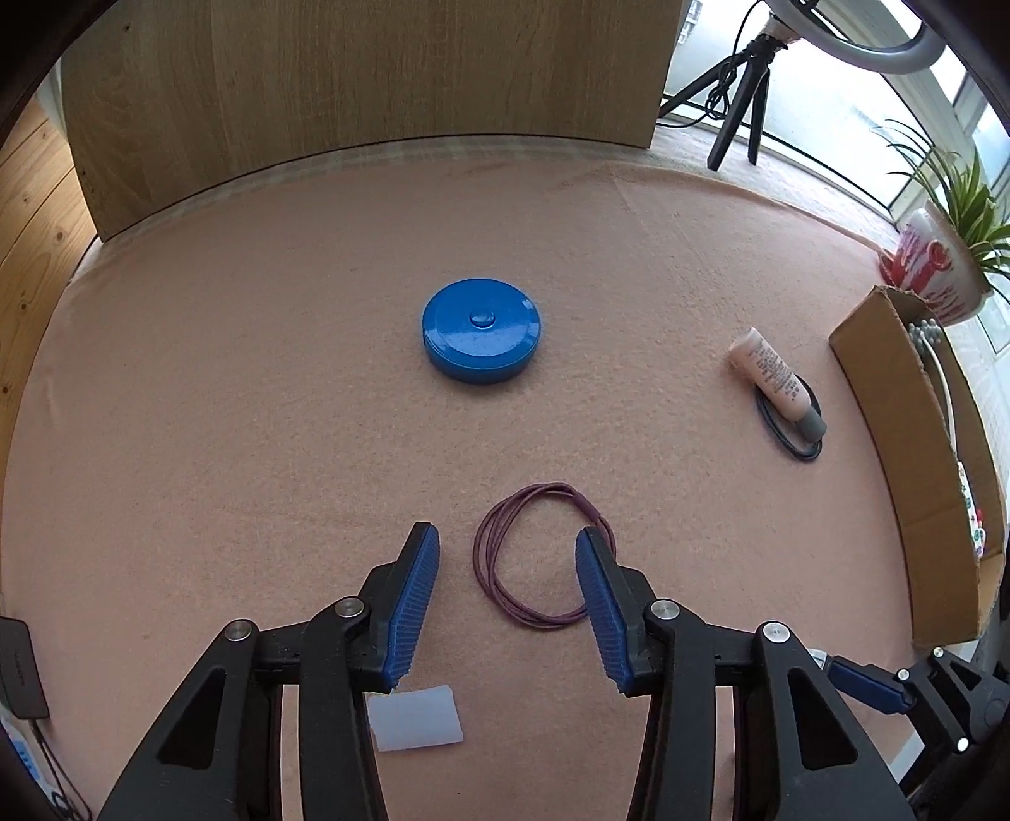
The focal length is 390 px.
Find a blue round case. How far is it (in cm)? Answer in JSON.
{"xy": [483, 330], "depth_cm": 15.3}
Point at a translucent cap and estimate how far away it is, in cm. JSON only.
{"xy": [415, 719], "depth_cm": 9.5}
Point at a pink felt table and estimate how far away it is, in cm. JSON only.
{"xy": [252, 379], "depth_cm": 14.5}
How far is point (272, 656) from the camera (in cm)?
6.2
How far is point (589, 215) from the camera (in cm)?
21.4
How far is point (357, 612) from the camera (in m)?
0.07
